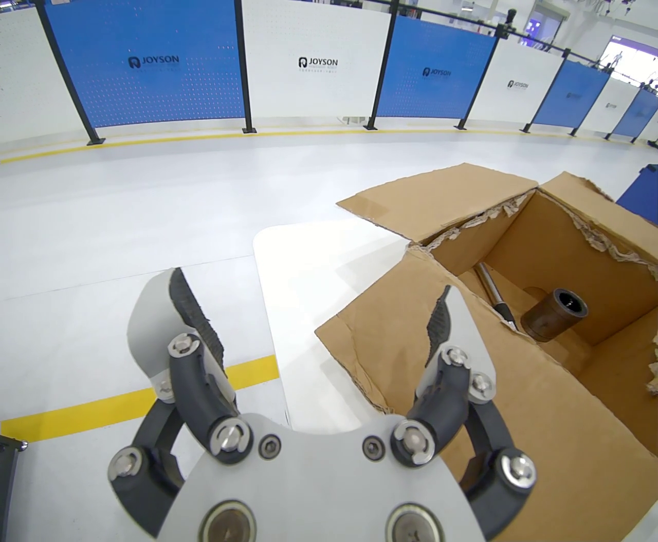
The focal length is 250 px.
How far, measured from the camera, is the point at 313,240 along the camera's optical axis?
0.46m

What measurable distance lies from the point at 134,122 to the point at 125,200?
41.95 inches

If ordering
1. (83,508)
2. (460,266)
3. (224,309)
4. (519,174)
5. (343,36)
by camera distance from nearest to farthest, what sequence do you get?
(460,266), (83,508), (224,309), (343,36), (519,174)

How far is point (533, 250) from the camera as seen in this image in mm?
389

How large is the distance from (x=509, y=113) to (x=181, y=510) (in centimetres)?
499.1

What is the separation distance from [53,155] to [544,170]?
4.89 m

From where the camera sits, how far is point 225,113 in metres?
2.27

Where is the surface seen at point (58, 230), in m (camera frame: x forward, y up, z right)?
(1.317, 0.271, -1.504)

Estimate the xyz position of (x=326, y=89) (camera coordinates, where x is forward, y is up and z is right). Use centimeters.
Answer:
(239.8, 187.9, 6.6)

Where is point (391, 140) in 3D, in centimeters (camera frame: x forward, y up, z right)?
(267.9, 150.7, 79.5)

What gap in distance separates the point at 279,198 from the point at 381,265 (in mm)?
1436

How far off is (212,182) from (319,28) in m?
1.68

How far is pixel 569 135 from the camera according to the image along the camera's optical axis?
4.06 meters

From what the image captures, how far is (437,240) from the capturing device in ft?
0.82

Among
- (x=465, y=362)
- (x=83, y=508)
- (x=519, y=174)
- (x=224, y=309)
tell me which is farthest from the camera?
(x=519, y=174)

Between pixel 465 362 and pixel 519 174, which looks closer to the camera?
pixel 465 362

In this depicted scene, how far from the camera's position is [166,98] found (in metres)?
2.01

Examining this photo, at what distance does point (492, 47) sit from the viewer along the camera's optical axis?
2623mm

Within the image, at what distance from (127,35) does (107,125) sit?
28.76 inches

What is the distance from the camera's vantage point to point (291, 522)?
4.4 centimetres

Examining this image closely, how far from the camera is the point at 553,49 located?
285.1 centimetres

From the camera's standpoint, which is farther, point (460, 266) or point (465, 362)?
point (460, 266)
